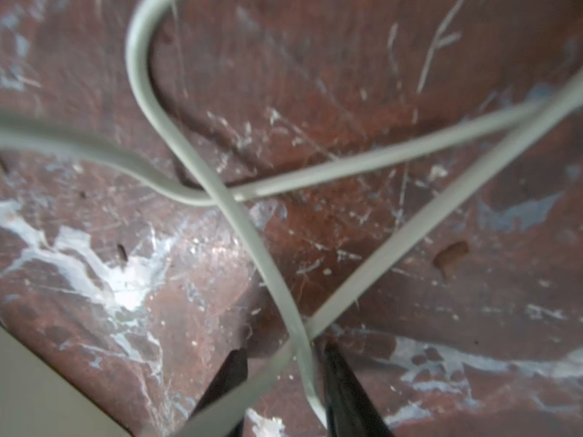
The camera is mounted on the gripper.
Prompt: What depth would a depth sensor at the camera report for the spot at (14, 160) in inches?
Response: Approx. 3.0 inches

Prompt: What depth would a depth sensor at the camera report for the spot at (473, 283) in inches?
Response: Approx. 3.0 inches

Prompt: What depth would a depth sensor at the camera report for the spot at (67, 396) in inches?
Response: Approx. 4.6 inches

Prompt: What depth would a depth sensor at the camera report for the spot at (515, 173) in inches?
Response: Approx. 2.5 inches

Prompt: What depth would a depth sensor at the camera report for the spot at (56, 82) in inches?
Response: Approx. 2.6 inches

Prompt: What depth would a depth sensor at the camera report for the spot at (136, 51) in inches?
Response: Approx. 2.4 inches

